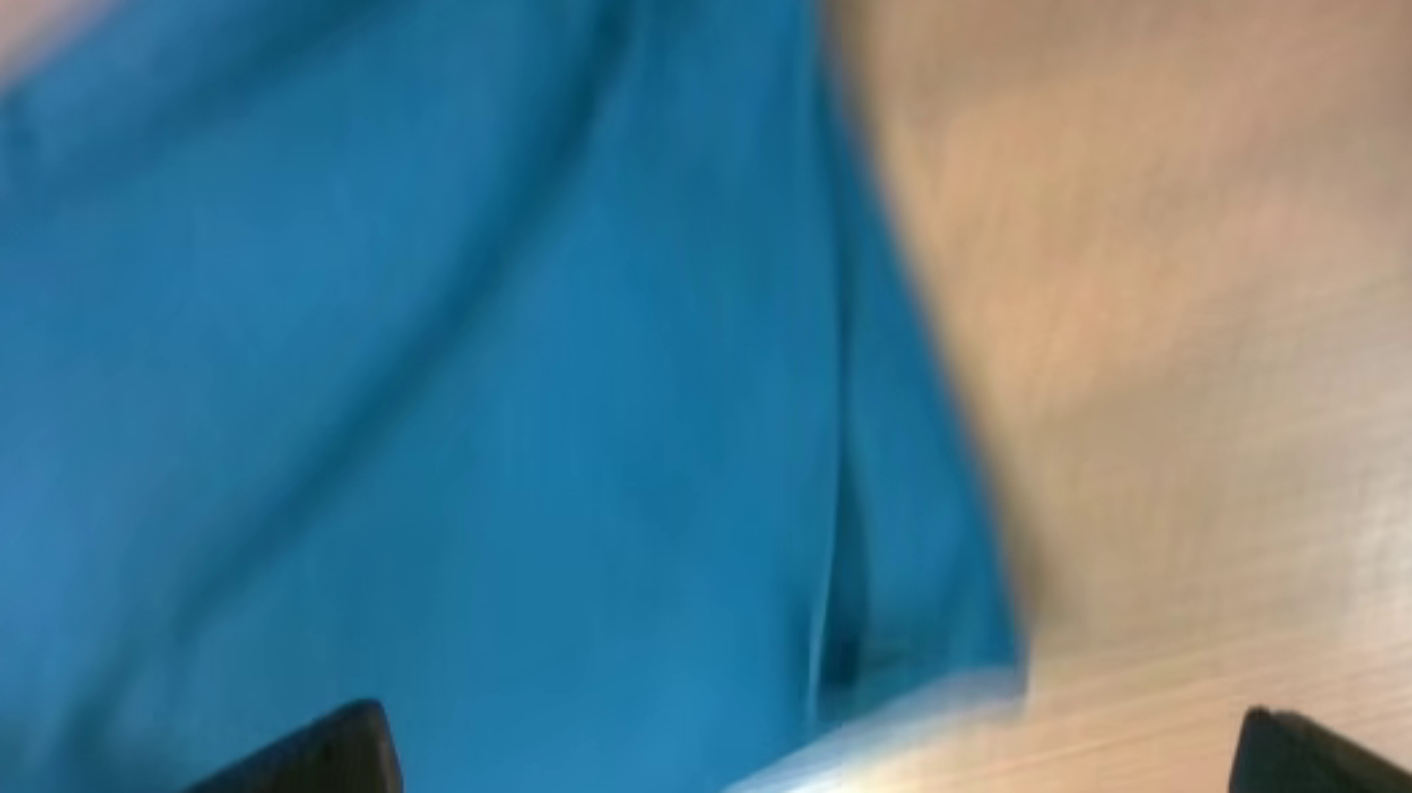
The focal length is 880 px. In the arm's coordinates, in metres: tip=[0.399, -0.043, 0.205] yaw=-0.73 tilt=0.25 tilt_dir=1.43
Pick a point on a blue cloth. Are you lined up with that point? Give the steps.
Blue cloth: pixel (474, 442)
Where the gripper would land: (924, 393)
Offset right in the image ≈ -0.172 m
Offset up in the image ≈ -0.025 m
Image right, in the arm's axes = (cos(yaw), sin(yaw)) = (cos(-0.73), sin(-0.73)) = (0.745, -0.667)
Image up, in the arm's axes = (-sin(yaw), cos(yaw)) = (0.667, 0.745)
Move = offset right * image right + offset up * image up = -0.172 * (0.745, -0.667) + (-0.025) * (0.667, 0.745) = (-0.145, 0.096) m
Goal = tip + move = (0.399, -0.043) + (-0.145, 0.096) = (0.254, 0.053) m
Length of the move = sqrt((-0.145)^2 + 0.096^2) = 0.174 m
Lined up (within 0.02 m)? 0.174 >= 0.02, so no
